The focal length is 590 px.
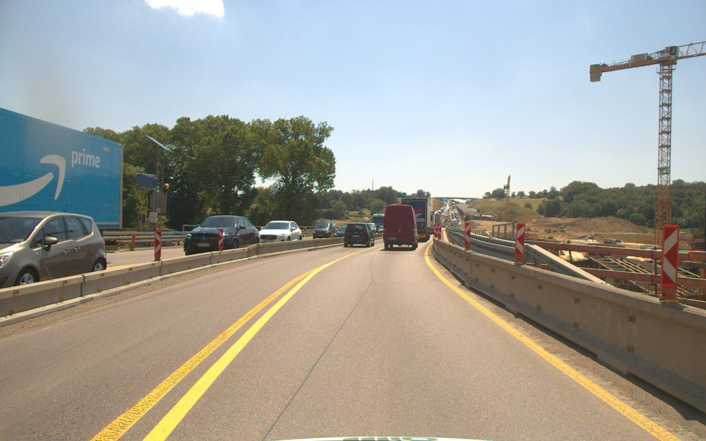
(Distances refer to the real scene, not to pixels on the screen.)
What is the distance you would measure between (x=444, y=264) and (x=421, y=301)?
997cm

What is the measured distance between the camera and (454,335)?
8.09 meters

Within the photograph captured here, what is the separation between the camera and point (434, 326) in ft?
29.0

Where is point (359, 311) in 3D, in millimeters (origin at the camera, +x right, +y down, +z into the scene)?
(12, 1515, 9945)

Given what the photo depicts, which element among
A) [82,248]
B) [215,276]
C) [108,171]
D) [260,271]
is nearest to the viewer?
[82,248]

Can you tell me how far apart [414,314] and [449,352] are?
286cm

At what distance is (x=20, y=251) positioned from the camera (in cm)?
1055

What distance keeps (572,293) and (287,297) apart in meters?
5.80

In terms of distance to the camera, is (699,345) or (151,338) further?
(151,338)

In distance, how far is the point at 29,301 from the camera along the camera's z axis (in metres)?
8.84

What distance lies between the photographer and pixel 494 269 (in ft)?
39.6

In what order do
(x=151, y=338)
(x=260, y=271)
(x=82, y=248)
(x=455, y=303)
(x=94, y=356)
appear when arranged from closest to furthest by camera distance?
(x=94, y=356) < (x=151, y=338) < (x=455, y=303) < (x=82, y=248) < (x=260, y=271)

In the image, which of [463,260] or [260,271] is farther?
[260,271]

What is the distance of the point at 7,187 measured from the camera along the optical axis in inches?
582

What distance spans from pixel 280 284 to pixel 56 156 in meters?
7.97

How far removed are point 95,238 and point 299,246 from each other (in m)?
18.1

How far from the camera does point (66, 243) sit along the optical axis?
37.6 ft

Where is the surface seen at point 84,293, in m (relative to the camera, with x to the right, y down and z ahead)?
(-4.85, 1.29, 10.51)

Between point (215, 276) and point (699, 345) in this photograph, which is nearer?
point (699, 345)

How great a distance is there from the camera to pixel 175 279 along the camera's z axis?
1488 cm

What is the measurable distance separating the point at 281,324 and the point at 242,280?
680cm

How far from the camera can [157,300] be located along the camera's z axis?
441 inches

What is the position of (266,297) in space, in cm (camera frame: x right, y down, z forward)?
(-183, 153, 1173)
